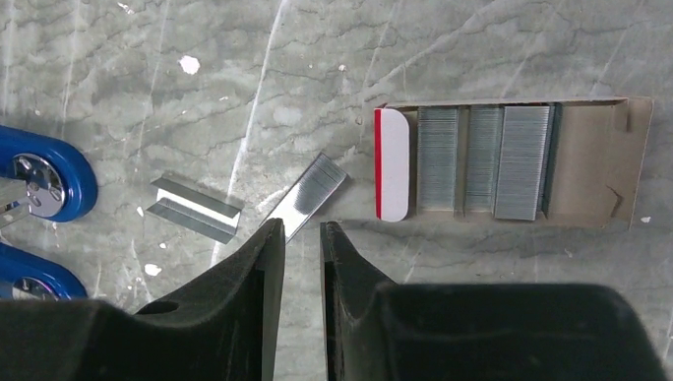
Question: Which is farther away in this picture, the spot at pixel (356, 212) or the spot at pixel (514, 104)?
Answer: spot at pixel (356, 212)

Question: The spot at pixel (604, 147) — depth? (Unit: cm)
Answer: 12.9

Question: Range to the spot at pixel (331, 66)? (Unit: cm)
Answer: 14.0

Question: Depth reading at the spot at pixel (581, 145)? (Unit: cm)
Answer: 12.9

Question: Less than 32 cm from the camera: is that where the spot at pixel (324, 205) is? Answer yes or no.
Answer: Yes.

Question: Could you tell me how far apart the spot at pixel (514, 104) and the spot at pixel (515, 251) really are? (Unit: cm)
Answer: 5.3

